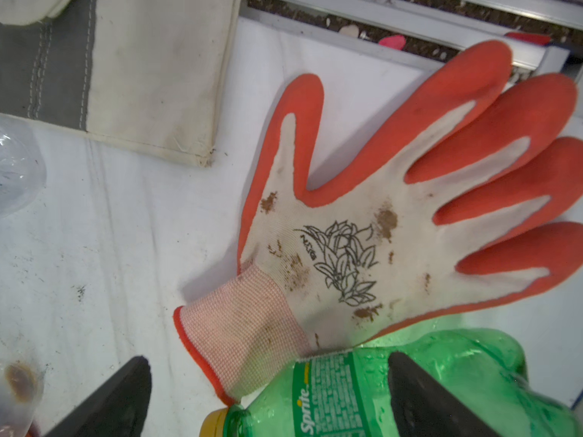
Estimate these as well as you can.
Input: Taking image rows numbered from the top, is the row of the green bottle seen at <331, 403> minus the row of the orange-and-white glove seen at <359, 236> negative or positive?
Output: positive
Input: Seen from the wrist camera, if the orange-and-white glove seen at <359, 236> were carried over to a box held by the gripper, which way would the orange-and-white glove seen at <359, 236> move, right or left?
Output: left
